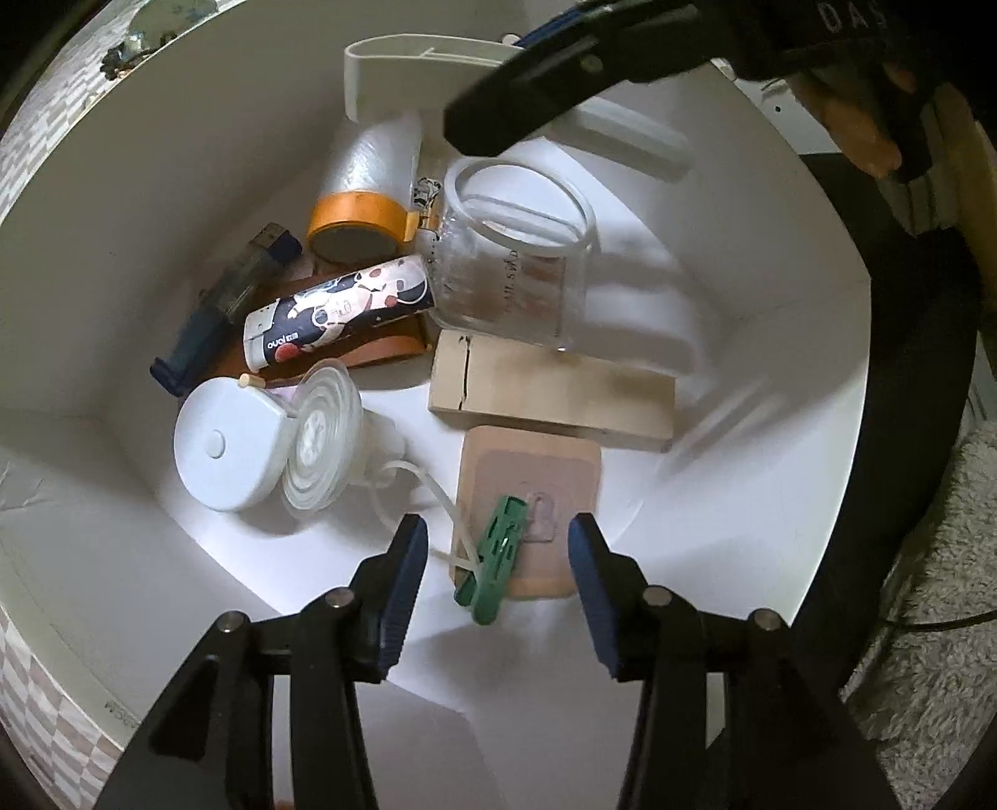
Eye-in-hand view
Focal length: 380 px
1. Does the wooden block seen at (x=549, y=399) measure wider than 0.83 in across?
yes
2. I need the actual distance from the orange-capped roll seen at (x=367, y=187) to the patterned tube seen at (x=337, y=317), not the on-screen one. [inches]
around 2.1 in
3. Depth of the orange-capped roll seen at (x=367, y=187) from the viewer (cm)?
around 12.3 cm
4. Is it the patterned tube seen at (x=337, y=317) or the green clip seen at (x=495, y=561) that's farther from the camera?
the green clip
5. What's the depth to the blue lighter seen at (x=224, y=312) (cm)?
around 12.4 cm
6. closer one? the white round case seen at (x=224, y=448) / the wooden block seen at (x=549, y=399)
the white round case
